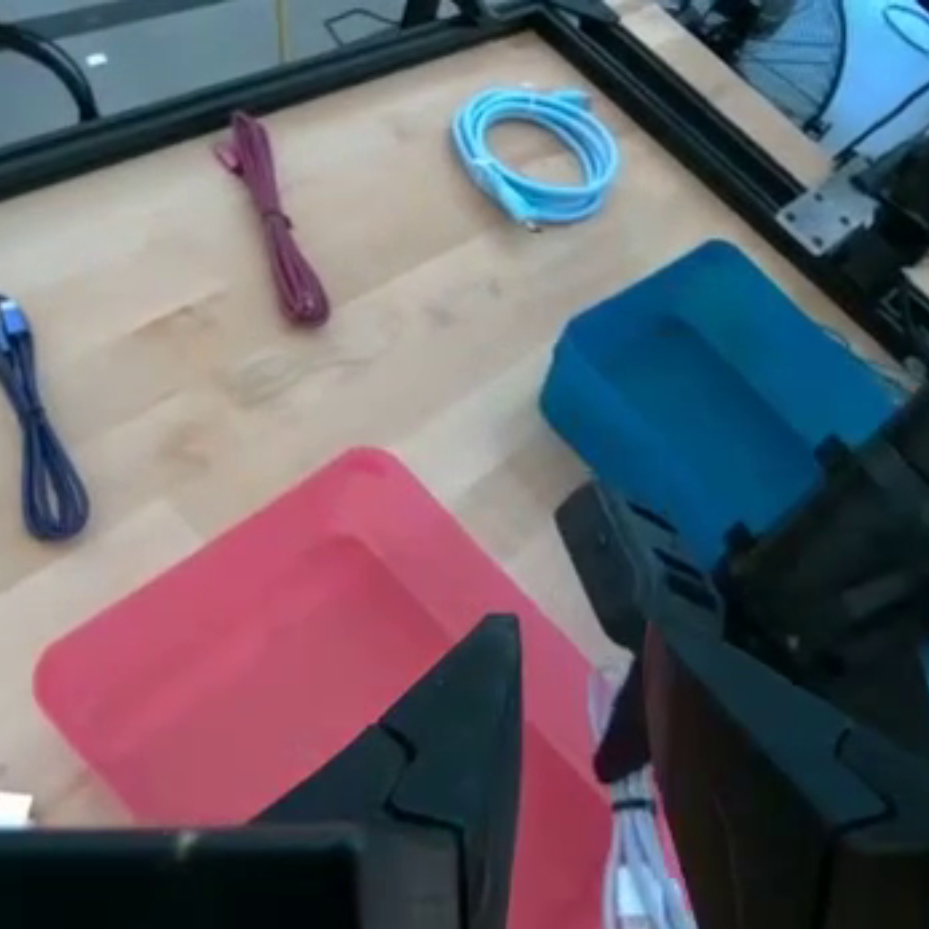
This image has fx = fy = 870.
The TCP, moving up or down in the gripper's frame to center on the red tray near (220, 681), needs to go 17 centimetres down.
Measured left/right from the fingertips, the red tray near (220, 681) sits 14 centimetres left.
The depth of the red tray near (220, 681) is 40 centimetres.
